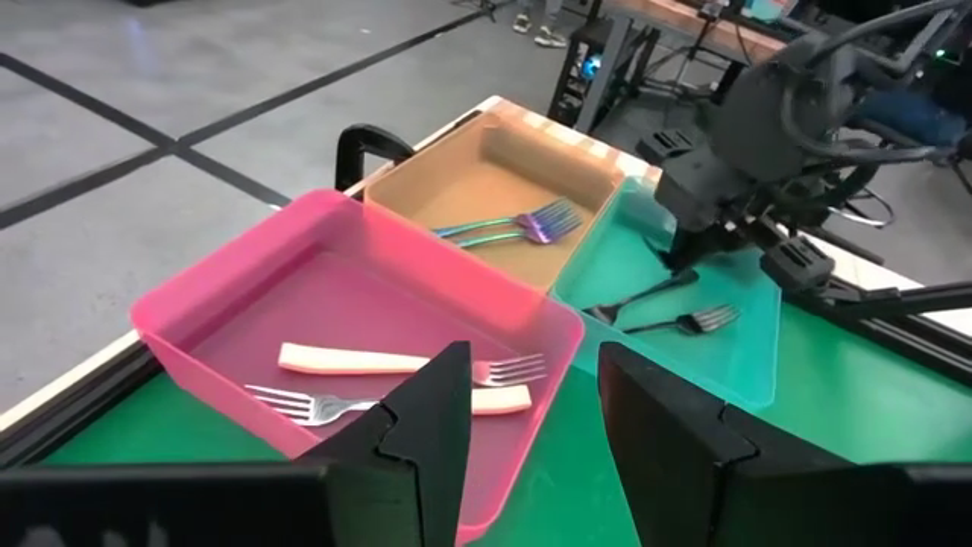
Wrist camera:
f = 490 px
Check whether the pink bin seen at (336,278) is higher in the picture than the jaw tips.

Yes.

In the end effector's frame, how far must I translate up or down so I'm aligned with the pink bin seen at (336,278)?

Down: 93 mm.

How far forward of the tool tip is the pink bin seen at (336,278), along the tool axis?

Approximately 310 mm.

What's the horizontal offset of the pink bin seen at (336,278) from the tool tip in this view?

Left: 147 mm.

